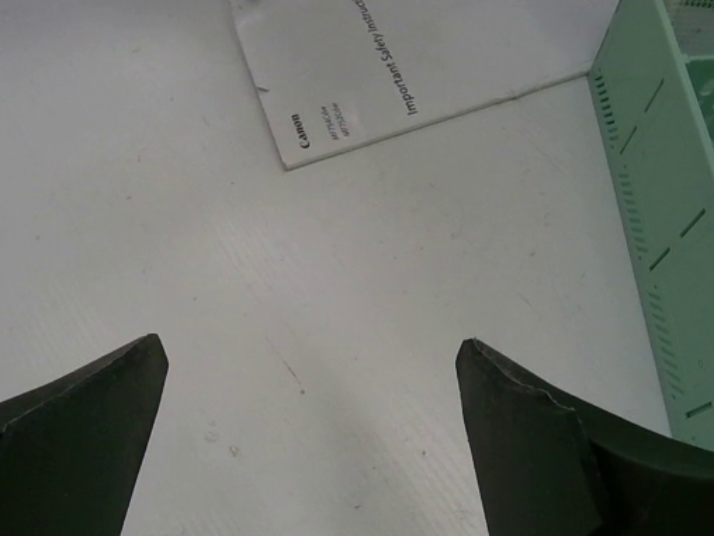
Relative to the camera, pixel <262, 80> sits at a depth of 41 cm.
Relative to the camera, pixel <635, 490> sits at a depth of 6 cm.
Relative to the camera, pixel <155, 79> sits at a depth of 42 cm.
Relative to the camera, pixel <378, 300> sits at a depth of 33 cm.
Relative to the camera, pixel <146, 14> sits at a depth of 46 cm.
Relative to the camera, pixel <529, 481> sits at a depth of 10 cm.
